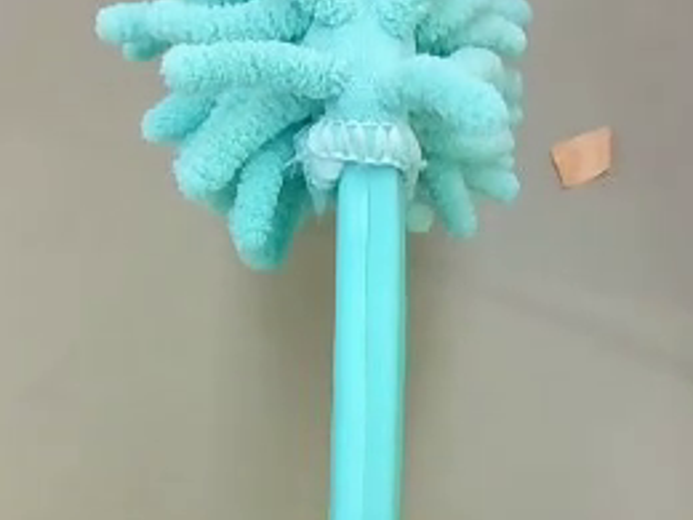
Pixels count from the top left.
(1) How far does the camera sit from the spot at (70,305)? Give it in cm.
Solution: 39.8 cm
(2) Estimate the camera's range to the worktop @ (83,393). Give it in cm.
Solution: 38.8 cm
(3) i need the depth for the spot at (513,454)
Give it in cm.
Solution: 37.5 cm
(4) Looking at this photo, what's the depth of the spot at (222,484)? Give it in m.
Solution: 0.377 m
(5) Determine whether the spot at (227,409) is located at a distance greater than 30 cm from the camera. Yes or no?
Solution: Yes
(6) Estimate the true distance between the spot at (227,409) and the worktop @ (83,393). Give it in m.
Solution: 0.062 m
